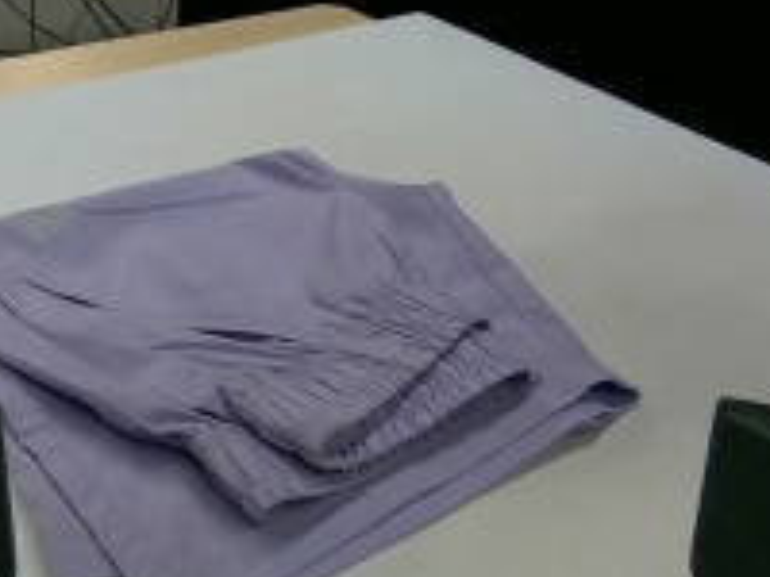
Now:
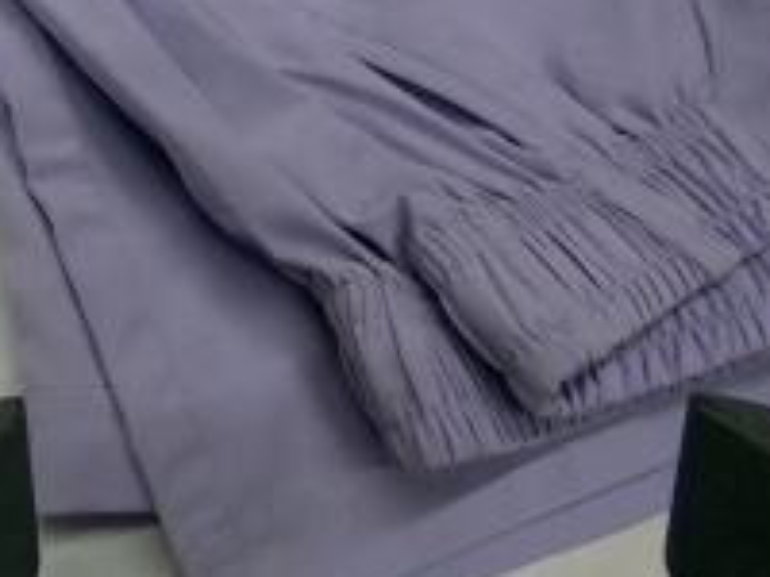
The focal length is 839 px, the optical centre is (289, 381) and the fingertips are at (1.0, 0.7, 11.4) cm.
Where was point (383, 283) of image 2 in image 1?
[218, 429]
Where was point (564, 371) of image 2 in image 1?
[322, 437]
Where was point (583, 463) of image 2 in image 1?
[382, 497]
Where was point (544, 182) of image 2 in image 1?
[309, 355]
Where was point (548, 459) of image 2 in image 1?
[359, 501]
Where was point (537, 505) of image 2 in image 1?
[358, 526]
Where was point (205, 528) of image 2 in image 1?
[149, 575]
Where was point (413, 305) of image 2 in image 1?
[242, 437]
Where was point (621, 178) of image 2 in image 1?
[356, 339]
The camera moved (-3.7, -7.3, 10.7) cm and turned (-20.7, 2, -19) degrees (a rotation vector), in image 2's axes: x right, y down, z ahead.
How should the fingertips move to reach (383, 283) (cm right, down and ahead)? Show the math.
Same point in image 1: (218, 429)
Lens distortion: small
With the camera's turn undone = (218, 429) rotated by (20.7, -2, 19) degrees = (224, 90)
Disparity in y = 90 - 283 = -193 px
Pixels from centre = 90 - 381 = -291 px
Depth = (focal length * move down - pixels from centre * move ahead) / disparity = (839 * (-7.3) - (-291) * 10.7) / (-193) = (-6124.7 - (-3113.7)) / (-193) = -3011 / (-193) = 15.6 cm
Right of the camera = (x - centre x) * depth / focal length = (383 - 289) * 15.6 / 839 = 1.7 cm
Down from the camera = (y - centre y) * depth / focal length = (283 - 381) * 15.6 / 839 = -1.8 cm
Offset = (right, down, depth) - fingertips = (1.7, -1.8, 15.6) - (1.0, 0.7, 11.4) = (0.7, -2.5, 4.2) cm
If I closed now, would that point be between the fingertips? no
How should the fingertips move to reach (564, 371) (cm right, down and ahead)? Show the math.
Same point in image 1: (322, 437)
Lens distortion: small
With the camera's turn undone = (322, 437) rotated by (20.7, -2, 19) degrees = (325, 136)
Disparity in x = 325 - 564 = -239 px
Pixels from centre = 325 - 289 = 36 px
Depth = (focal length * move right - pixels from centre * move ahead) / disparity = (839 * (-3.7) - 36 * 10.7) / (-239) = (-3104.3 - 385.2) / (-239) = -3489.5 / (-239) = 14.6 cm
Right of the camera = (x - centre x) * depth / focal length = (564 - 289) * 14.6 / 839 = 4.8 cm
Down from the camera = (y - centre y) * depth / focal length = (371 - 381) * 14.6 / 839 = -0.2 cm
Offset = (right, down, depth) - fingertips = (4.8, -0.2, 14.6) - (1.0, 0.7, 11.4) = (3.8, -0.9, 3.2) cm
If I closed now, would that point be between the fingertips? no
